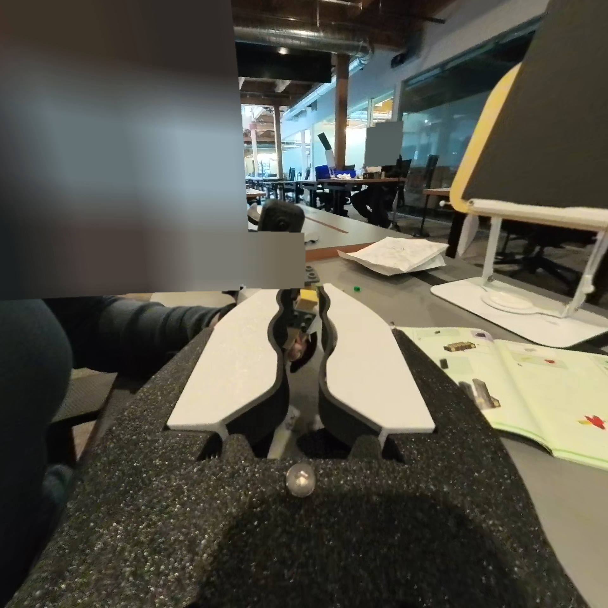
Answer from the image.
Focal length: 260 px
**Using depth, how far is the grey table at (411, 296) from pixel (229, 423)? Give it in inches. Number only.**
19.7

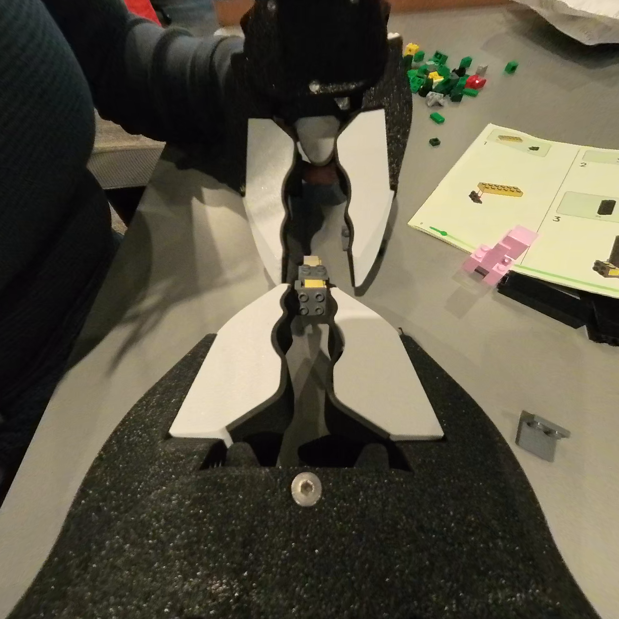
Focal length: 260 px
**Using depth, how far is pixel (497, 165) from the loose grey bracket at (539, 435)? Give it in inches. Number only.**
9.2

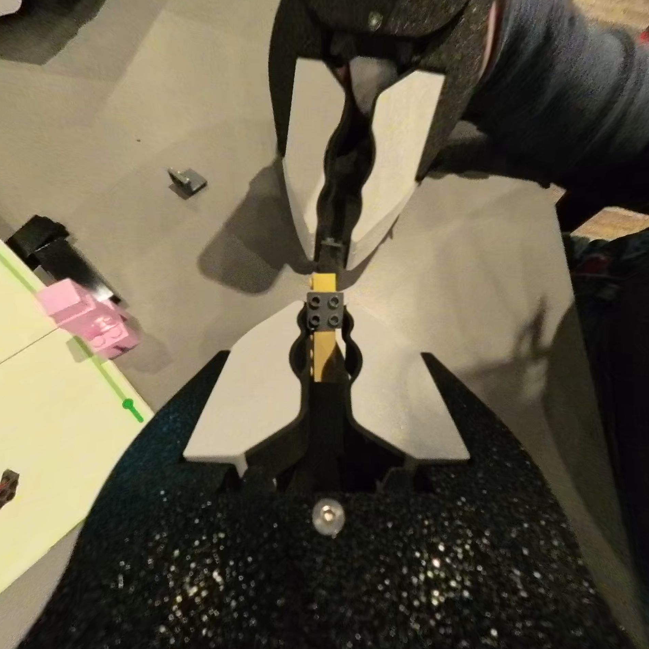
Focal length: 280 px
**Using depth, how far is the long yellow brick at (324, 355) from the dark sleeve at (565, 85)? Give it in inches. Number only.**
9.4

